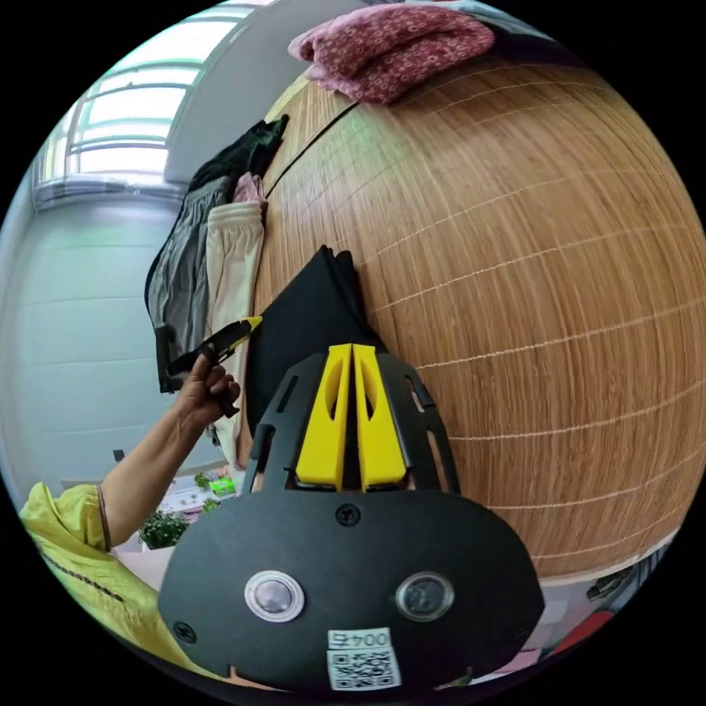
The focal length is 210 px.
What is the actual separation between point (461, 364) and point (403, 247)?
111 millimetres

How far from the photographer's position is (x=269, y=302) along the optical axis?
13.90 inches

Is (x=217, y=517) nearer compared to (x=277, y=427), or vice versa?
(x=217, y=517)

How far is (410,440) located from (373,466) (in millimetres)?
16

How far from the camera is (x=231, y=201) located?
0.39 m

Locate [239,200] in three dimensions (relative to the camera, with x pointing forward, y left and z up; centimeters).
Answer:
(38.6, 27.8, 37.5)

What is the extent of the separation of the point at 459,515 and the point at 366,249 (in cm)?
21.7

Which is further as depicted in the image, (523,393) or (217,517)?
(523,393)

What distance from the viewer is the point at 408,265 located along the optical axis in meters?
0.17

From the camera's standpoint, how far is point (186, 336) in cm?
47.1

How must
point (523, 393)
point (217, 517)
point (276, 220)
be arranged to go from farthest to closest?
point (276, 220) → point (523, 393) → point (217, 517)

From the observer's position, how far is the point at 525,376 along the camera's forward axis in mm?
107

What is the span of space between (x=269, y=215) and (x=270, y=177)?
12.7cm

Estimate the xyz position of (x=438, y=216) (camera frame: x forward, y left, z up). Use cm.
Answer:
(14.3, -7.2, 11.4)

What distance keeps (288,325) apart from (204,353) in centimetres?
12.4

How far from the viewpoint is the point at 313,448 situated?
0.07 meters

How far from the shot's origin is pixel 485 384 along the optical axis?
12.6 cm

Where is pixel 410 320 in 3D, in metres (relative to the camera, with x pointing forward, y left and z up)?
(0.167, -0.047, 0.027)

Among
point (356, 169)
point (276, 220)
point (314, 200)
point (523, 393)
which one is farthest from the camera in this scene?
point (276, 220)

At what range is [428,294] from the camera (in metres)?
0.15

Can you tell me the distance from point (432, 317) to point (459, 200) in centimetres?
10.3

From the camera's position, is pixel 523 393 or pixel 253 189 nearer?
pixel 523 393

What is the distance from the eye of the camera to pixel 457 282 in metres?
0.14
